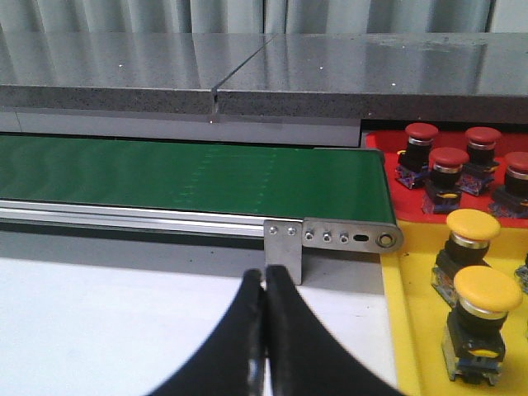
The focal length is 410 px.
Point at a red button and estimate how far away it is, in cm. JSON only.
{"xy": [422, 131], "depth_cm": 48.3}
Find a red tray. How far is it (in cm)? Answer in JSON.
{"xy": [389, 142], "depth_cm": 60.7}
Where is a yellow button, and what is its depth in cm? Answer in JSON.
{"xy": [473, 224], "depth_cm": 31.0}
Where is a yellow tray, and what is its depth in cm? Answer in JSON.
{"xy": [418, 311], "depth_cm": 33.6}
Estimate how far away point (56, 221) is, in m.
0.383
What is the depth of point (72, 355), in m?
0.312
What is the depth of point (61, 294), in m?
0.372
